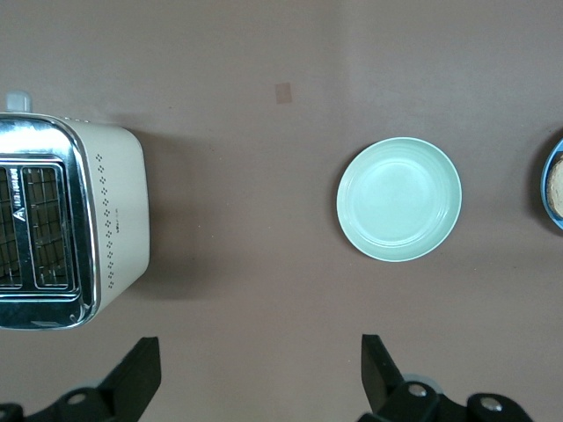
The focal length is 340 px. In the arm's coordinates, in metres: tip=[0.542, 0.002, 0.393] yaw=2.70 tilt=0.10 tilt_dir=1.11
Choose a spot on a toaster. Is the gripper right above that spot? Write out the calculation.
Toaster: at (106, 220)
Spot straight below the gripper: (278, 206)
Offset right in the image ≈ -0.203 m
Offset up in the image ≈ 0.013 m (as if seen from straight overhead; perspective puts the point's pixel below the landing spot)
Image right, in the arm's axes = (cos(yaw), sin(yaw)) = (cos(2.70), sin(2.70)) = (-0.904, 0.427)
Image up, in the arm's axes = (-sin(yaw), cos(yaw)) = (-0.427, -0.904)
Move = offset right × image right + offset up × image up = -0.203 × (-0.904, 0.427) + 0.013 × (-0.427, -0.904) = (0.178, -0.098) m
New position = tip + move = (0.542, 0.002) + (0.178, -0.098) = (0.720, -0.096) m
Length of the move = √(0.178² + (-0.098)²) = 0.203 m
Lined up (within 0.02 m)? 0.203 ≥ 0.02, so no
